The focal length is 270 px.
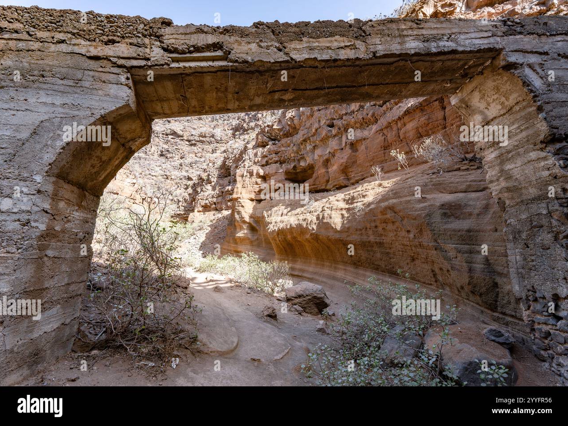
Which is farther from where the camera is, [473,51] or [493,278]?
[493,278]

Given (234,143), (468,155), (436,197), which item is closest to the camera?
(436,197)

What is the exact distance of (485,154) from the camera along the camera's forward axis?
4.05 metres

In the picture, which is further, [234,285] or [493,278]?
[234,285]

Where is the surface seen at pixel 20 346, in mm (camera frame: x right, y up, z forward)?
(-2594, -1315, 2622)

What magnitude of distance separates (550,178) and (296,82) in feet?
10.9

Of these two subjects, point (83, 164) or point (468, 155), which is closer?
point (83, 164)

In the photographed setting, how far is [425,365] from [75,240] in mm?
4506

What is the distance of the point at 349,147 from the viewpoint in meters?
11.7

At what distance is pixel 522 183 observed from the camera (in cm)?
344

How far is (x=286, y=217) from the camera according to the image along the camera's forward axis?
11.9 m

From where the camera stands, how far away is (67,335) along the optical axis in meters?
3.22

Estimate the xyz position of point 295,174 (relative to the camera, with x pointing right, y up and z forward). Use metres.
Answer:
(0.64, 2.22, 15.10)

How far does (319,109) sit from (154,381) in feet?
44.5

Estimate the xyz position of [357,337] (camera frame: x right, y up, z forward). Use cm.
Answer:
(122, -206, 438)

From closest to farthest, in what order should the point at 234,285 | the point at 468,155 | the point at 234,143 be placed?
the point at 468,155
the point at 234,285
the point at 234,143

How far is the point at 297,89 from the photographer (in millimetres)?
3783

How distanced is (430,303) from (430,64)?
12.7 feet

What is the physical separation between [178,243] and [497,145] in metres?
17.1

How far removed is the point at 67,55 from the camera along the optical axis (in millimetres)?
3134

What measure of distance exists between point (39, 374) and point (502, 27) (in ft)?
22.7

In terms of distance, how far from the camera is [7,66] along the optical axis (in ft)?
9.82

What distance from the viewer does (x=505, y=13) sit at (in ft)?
27.7
